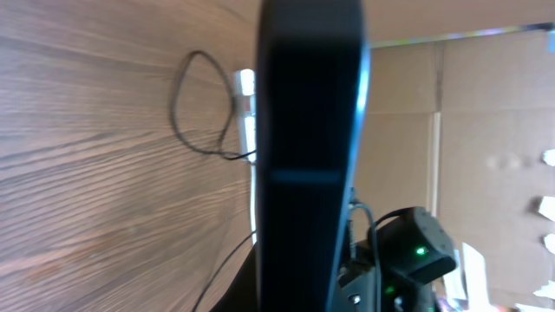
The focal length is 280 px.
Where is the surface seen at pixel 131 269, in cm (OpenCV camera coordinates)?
(-20.4, 15.7, 38.9)

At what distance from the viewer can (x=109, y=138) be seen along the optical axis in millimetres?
358

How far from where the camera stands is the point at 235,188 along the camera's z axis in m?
0.631

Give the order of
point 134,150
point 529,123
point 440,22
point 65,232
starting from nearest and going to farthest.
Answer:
point 65,232 → point 134,150 → point 440,22 → point 529,123

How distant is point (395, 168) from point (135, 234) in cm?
81.2

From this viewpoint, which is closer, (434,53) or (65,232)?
(65,232)

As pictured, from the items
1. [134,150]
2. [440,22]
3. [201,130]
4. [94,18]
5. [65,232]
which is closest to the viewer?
[65,232]

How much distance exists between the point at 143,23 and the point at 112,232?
29.3 cm

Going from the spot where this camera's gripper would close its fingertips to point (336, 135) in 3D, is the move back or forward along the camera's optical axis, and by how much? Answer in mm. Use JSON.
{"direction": "back", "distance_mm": 52}

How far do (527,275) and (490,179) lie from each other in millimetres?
300

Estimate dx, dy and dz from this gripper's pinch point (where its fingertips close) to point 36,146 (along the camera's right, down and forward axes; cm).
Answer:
(-24.7, -4.4, 19.1)

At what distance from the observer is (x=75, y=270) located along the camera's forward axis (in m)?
0.321

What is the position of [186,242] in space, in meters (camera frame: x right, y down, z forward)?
(-0.159, 0.149, 0.490)

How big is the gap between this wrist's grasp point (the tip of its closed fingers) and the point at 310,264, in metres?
0.044

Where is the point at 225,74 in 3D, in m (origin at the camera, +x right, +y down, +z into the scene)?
(-0.110, -0.171, 0.590)

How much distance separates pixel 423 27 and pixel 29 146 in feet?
2.846

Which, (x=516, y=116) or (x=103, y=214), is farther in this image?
(x=516, y=116)

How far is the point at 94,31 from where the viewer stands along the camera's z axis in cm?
33.8

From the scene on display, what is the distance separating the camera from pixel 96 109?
0.343 meters

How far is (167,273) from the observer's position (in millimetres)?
451

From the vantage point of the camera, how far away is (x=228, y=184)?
60.6 cm

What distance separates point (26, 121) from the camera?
278 millimetres

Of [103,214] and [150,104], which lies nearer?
[103,214]

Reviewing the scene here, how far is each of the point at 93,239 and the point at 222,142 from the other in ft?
0.974

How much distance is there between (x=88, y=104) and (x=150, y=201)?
6.26 inches

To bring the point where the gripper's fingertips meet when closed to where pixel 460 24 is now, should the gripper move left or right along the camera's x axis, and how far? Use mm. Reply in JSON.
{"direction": "right", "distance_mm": 481}

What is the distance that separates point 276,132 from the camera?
0.143 ft
